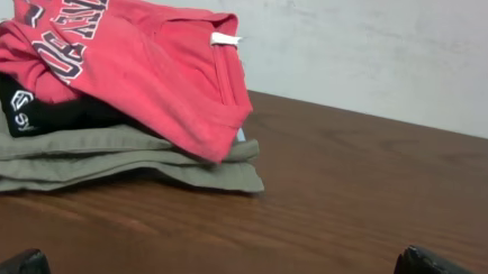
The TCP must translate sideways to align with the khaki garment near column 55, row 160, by 0.14 m left.
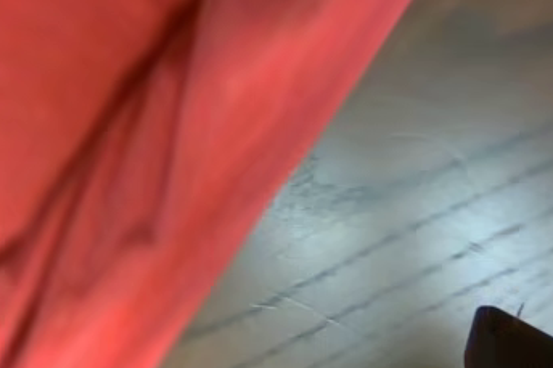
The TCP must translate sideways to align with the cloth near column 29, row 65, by 0.07 m left.
